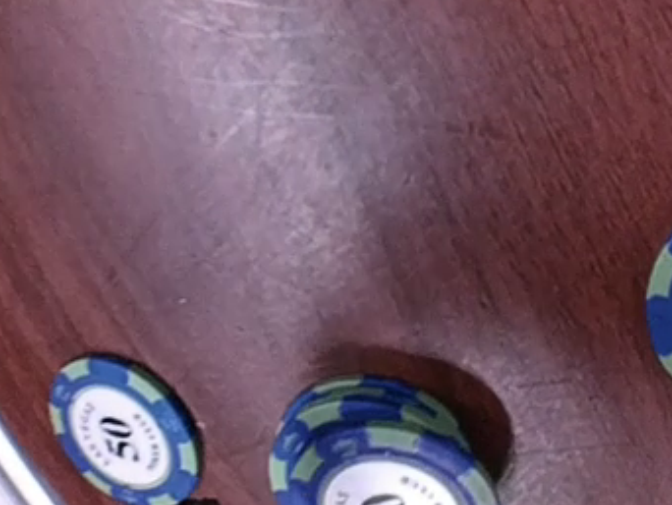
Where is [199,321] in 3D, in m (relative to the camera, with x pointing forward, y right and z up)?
(0.131, -0.027, -0.014)

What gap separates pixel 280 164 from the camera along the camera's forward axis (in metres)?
0.116

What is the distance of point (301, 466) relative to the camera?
11.9 centimetres

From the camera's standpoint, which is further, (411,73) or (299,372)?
(299,372)

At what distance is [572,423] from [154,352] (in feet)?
0.278

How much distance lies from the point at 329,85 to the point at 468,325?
48 mm

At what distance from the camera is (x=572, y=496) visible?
121 mm

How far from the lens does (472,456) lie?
112 millimetres

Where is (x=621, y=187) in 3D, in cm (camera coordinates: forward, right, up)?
(10.0, 4.6, 1.0)

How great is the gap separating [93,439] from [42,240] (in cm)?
4.7

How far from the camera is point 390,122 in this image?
108 mm

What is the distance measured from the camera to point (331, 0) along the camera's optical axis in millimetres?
105

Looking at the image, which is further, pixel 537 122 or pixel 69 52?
pixel 69 52

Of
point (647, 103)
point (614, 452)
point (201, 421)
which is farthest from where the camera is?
point (201, 421)

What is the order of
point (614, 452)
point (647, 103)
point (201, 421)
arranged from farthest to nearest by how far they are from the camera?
point (201, 421) → point (614, 452) → point (647, 103)

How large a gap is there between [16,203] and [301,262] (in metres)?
0.068

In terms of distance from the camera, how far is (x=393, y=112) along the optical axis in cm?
10.7

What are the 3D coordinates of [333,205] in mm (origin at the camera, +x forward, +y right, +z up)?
(115, 0, 8)

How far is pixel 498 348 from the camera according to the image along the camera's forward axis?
4.53 inches

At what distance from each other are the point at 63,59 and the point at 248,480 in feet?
0.312

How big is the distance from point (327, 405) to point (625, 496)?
0.202 ft

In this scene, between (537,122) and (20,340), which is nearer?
(537,122)

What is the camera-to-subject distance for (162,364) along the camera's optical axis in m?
0.137
